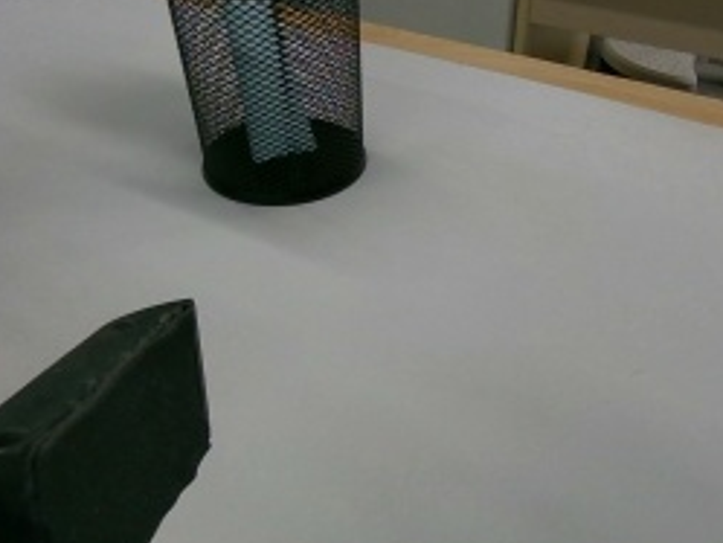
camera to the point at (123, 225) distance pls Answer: 29.7 centimetres
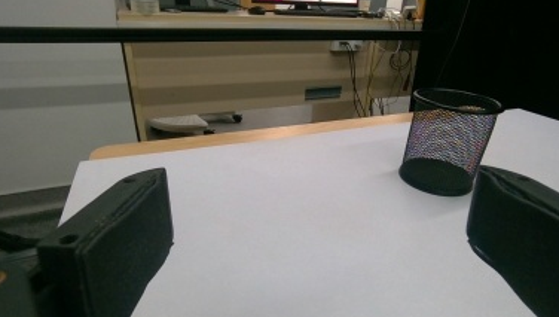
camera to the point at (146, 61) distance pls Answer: 131.0 centimetres
